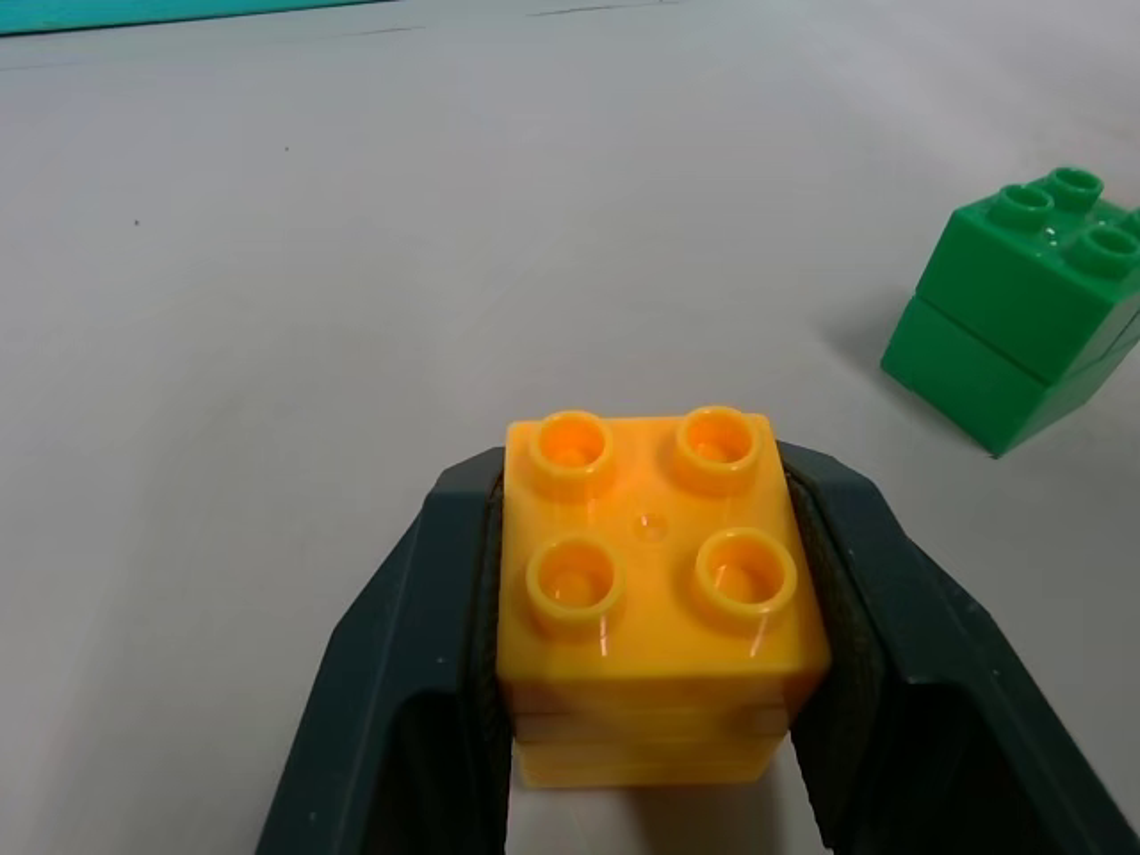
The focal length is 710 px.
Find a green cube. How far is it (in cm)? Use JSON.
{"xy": [1035, 266], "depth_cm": 11.6}
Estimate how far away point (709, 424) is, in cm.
8.5
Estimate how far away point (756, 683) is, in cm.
6.9
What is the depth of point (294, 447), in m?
0.129
